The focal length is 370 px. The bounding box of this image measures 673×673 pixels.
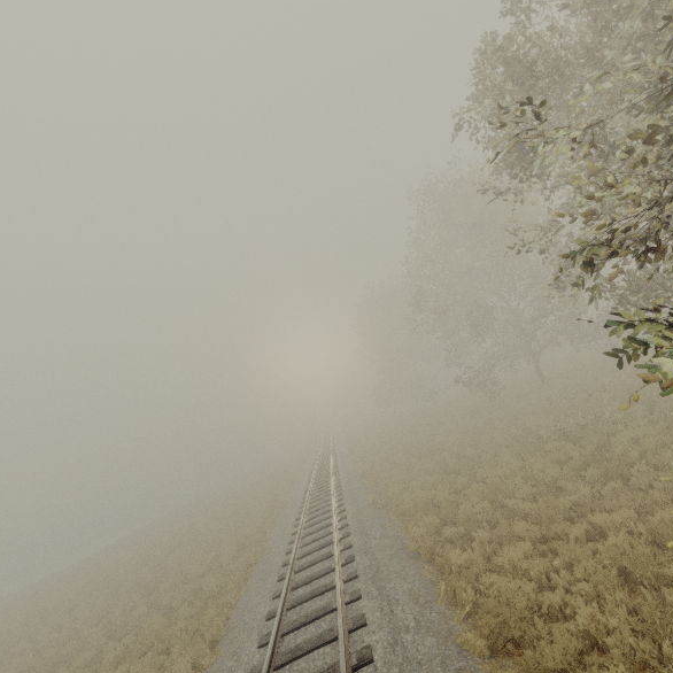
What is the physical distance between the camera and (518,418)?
2037 centimetres

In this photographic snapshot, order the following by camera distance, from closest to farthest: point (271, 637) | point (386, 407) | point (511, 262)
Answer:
1. point (271, 637)
2. point (511, 262)
3. point (386, 407)

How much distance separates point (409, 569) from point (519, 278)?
2406 cm

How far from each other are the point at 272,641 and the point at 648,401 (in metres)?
14.7

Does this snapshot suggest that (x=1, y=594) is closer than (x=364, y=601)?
No

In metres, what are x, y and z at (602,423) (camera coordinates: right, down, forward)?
(9.97, 3.27, 13.65)

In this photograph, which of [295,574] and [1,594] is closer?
[295,574]

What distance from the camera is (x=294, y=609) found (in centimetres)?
903

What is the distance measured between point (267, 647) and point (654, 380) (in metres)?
9.16

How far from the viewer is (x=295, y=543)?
13.3 m

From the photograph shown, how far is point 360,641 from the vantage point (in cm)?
678

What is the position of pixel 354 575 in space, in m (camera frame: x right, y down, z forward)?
(0.46, 6.16, 9.30)

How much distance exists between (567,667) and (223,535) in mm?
21406

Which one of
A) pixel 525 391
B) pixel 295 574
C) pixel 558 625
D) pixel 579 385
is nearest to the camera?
pixel 558 625

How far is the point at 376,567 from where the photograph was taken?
9604 mm

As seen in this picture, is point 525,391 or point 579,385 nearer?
point 579,385

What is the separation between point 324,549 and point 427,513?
12.0 feet

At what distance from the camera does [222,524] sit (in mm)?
25881

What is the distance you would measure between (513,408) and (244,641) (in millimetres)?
19381

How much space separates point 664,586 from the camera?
602 centimetres

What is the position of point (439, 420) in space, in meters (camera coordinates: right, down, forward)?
(8.49, 7.01, 30.12)
